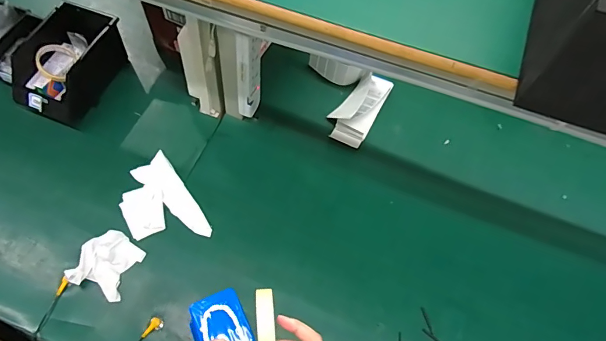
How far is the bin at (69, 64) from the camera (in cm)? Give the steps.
Endpoints: (106, 15), (31, 111)
True size ≈ 28.3 cm
Apparent size = √((106 − 31)² + (111 − 15)²) = 122 px
Focal length ≈ 400 px
Distance = focal length × true size ÷ apparent size = 400 × 28.3 ÷ 122 = 92.8 cm
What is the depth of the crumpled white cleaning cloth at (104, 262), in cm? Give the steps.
Endpoints: (110, 230), (78, 285)
True size ≈ 12.1 cm
Apparent size = √((110 − 78)² + (285 − 230)²) = 64 px
Distance = focal length × true size ÷ apparent size = 400 × 12.1 ÷ 64 = 75.6 cm
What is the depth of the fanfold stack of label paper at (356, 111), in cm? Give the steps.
Endpoints: (373, 75), (337, 141)
True size ≈ 17.5 cm
Apparent size = √((373 − 337)² + (141 − 75)²) = 75 px
Distance = focal length × true size ÷ apparent size = 400 × 17.5 ÷ 75 = 93.3 cm
